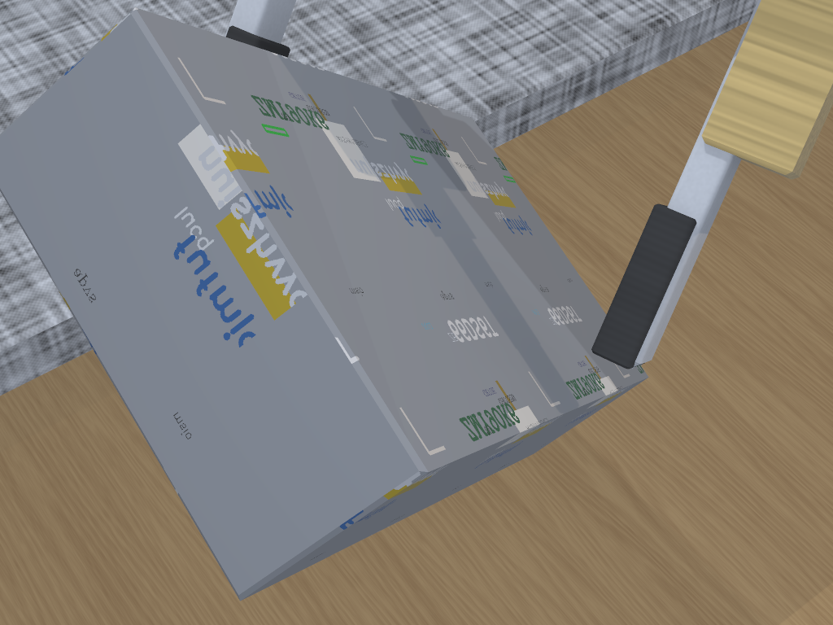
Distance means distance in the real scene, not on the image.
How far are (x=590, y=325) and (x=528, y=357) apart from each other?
0.061 metres

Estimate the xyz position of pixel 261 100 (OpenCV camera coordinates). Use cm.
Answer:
(-2.6, -3.6, 20.9)

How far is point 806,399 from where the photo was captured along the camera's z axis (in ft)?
4.127

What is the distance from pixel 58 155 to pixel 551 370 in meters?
0.108

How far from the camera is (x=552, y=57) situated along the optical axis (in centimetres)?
62.3

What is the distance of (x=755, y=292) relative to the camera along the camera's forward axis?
1.351m

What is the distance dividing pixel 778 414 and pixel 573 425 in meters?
0.991

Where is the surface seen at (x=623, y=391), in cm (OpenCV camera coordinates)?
(5.1, 1.9, 30.4)

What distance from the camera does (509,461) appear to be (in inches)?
11.41

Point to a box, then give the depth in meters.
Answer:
(299, 287), 0.179 meters

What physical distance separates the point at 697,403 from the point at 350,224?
109.1 cm

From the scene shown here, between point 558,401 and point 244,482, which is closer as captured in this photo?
point 244,482

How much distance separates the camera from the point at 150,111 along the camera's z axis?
0.615 ft

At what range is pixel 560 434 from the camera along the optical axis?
1.048ft

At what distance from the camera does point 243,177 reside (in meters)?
0.183

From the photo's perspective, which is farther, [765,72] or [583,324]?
[583,324]

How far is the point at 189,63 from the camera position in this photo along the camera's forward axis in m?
0.193

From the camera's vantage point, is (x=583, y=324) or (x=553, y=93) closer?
(x=583, y=324)
